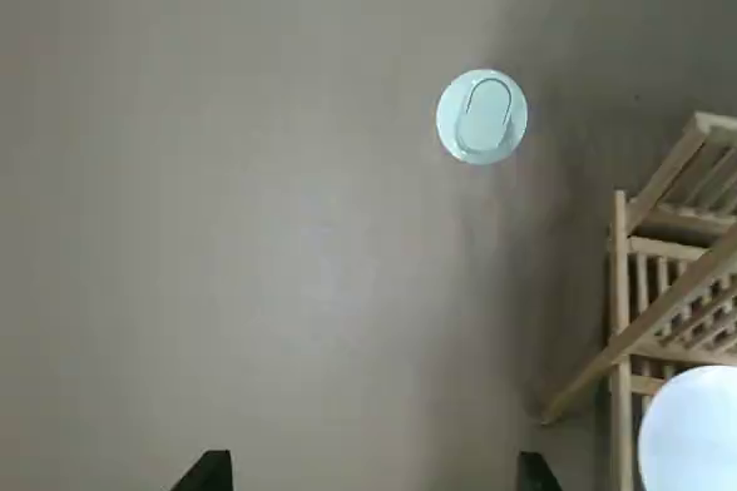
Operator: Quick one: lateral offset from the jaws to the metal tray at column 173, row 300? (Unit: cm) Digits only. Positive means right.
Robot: No metal tray in this image
Operator: How far is the rack beyond where the jaws currently end, along the gripper axis? (Unit: cm) Digits only.
Robot: 21.5
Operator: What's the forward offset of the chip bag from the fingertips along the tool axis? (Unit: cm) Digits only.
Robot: No chip bag visible
